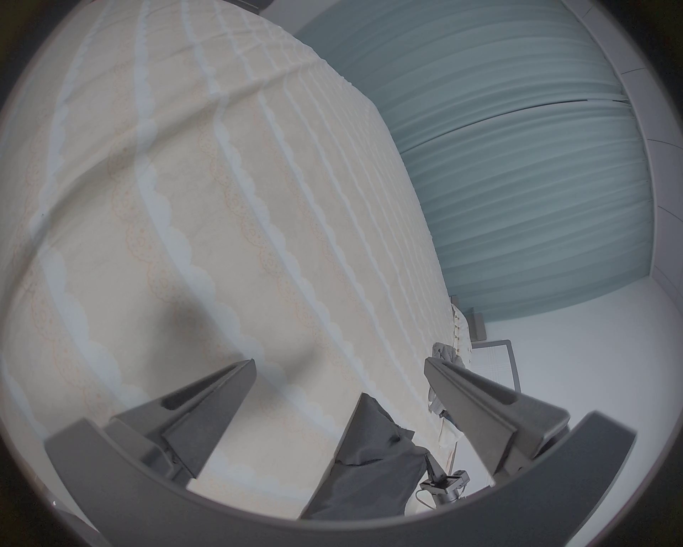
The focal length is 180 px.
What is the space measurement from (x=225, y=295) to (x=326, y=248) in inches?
5.01

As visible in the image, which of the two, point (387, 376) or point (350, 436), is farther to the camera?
point (387, 376)

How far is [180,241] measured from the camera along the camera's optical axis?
96 millimetres

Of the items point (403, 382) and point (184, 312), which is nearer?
point (184, 312)

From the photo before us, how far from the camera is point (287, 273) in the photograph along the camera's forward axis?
6.47 inches

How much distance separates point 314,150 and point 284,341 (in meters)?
0.252

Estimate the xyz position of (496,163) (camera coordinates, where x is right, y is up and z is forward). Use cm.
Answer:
(107.6, 76.3, 91.9)

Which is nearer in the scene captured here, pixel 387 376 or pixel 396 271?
pixel 387 376

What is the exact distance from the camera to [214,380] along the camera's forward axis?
2.58 inches

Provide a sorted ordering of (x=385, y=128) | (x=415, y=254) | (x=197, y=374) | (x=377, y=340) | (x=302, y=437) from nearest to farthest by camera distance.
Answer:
(x=197, y=374) < (x=302, y=437) < (x=377, y=340) < (x=415, y=254) < (x=385, y=128)

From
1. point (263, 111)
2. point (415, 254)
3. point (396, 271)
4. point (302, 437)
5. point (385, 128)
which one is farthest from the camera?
point (385, 128)

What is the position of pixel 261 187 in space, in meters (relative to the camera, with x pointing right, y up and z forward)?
(-0.075, 0.082, 0.156)

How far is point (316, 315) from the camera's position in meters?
0.182

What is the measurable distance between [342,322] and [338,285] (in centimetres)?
4.4

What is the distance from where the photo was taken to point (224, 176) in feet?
0.415

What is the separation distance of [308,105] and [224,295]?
1.110 feet

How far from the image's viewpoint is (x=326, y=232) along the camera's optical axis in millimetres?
221

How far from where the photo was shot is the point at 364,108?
1.976 feet

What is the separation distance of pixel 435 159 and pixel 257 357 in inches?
59.36

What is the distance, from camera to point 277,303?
0.489 feet

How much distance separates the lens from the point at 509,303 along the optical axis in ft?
4.361

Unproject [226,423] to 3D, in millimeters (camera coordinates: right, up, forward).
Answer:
(-52, -67, 61)

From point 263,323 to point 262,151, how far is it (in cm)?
16.8
